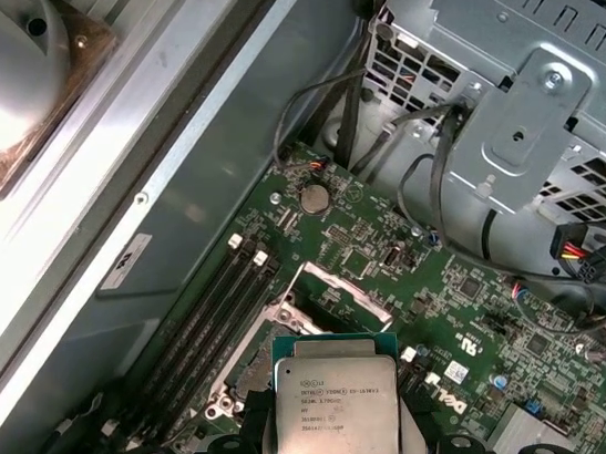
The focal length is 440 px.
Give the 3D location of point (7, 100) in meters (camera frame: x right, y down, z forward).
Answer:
(-0.205, -0.088, 0.306)

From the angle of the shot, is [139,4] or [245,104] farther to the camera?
[139,4]

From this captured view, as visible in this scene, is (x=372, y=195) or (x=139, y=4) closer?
(x=372, y=195)

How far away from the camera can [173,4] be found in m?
0.346

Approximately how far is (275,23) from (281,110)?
10.4cm

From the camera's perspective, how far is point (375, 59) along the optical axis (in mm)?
283

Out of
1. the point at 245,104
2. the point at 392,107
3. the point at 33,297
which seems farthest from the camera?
the point at 392,107

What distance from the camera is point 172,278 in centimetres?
27.5

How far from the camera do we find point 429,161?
320mm

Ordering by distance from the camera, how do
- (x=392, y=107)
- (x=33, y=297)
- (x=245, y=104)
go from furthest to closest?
(x=392, y=107) → (x=245, y=104) → (x=33, y=297)

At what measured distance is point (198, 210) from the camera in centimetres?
24.5

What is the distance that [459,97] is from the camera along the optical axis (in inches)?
10.27

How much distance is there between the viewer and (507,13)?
233 millimetres

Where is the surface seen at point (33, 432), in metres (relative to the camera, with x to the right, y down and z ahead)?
(-0.142, 0.109, 0.229)

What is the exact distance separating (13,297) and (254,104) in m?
0.245

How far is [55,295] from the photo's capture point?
0.519ft

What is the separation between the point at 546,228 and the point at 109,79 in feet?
1.139

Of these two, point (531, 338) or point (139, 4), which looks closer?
point (531, 338)

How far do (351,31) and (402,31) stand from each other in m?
0.078

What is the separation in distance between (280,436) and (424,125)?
0.801ft

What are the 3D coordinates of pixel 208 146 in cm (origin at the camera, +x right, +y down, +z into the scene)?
(-4.3, -3.7, 20.3)

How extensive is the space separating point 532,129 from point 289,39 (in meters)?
0.132

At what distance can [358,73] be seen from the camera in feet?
0.991
